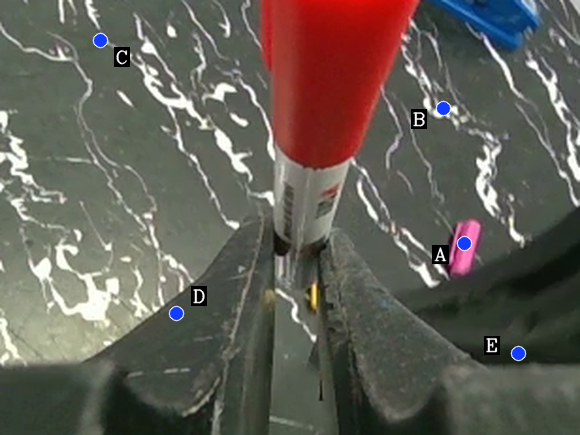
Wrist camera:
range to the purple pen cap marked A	476 mm
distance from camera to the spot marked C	415 mm
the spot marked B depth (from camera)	528 mm
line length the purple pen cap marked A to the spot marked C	256 mm
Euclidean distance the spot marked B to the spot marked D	456 mm
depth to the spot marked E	211 mm
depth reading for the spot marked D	99 mm
